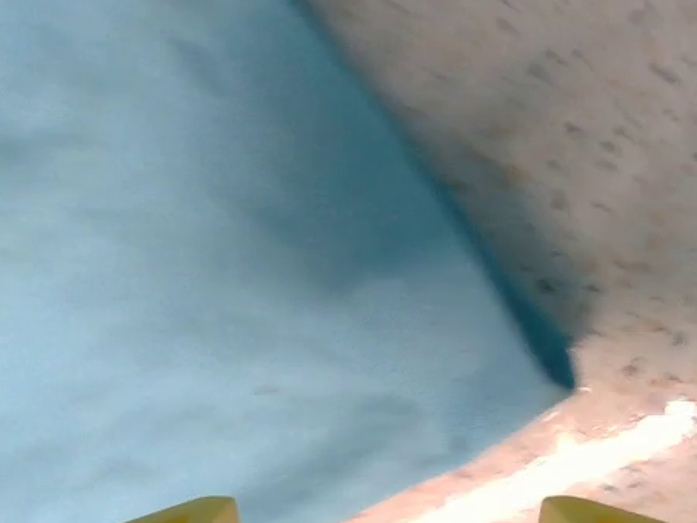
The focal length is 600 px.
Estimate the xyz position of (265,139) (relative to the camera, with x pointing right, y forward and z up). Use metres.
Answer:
(-0.017, 0.129, 0.025)

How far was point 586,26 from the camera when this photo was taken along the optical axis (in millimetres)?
105

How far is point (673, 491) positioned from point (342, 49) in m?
0.11

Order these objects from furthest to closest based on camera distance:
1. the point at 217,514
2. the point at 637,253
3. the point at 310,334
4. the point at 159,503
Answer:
the point at 159,503
the point at 310,334
the point at 637,253
the point at 217,514

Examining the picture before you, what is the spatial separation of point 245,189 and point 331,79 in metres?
0.03

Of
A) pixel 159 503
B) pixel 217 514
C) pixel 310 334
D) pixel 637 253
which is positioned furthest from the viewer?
pixel 159 503

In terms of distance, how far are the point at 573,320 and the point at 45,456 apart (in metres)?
0.15

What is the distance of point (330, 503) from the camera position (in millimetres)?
145

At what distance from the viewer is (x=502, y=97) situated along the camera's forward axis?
0.11m

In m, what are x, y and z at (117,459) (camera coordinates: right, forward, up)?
(-0.063, 0.164, -0.054)

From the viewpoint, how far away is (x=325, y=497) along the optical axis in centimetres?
14.5

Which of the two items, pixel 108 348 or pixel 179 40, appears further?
pixel 108 348

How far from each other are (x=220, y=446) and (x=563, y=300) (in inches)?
3.61

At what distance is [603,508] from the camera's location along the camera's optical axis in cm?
8.0

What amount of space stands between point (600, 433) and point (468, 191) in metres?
0.06

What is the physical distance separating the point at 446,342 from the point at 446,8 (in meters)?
0.07

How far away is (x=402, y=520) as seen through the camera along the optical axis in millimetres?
141

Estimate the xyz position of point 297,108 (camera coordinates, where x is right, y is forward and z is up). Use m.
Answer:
(-0.010, 0.125, 0.031)

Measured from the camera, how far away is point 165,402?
0.15 m

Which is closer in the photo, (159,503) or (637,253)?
(637,253)

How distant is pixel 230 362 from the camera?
145 millimetres

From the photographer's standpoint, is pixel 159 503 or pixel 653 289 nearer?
pixel 653 289

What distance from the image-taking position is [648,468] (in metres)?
0.12
